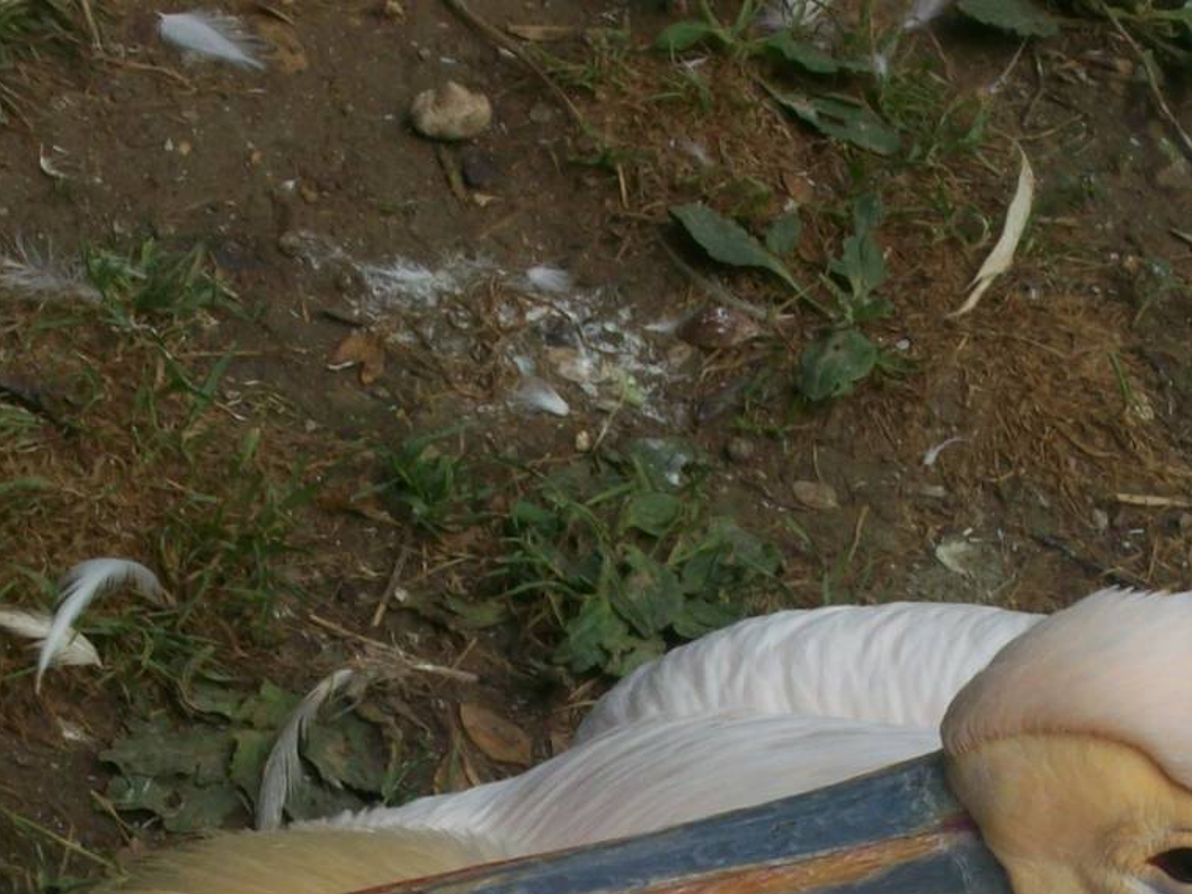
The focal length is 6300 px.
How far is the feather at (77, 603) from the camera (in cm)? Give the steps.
Endpoints: (36, 678), (165, 591)
True span ≈ 4.5 cm
Apparent span = sqrt((165 - 36)^2 + (678 - 591)^2) = 156 px
Depth = focal length * true span / apparent span = 6300 * 4.5 / 156 = 181.7 cm
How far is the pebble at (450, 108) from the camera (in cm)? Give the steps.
Endpoints: (407, 113), (493, 113)
True span ≈ 2.6 cm
Apparent span = 493 - 407 = 86 px
Depth = focal length * true span / apparent span = 6300 * 2.6 / 86 = 190.5 cm
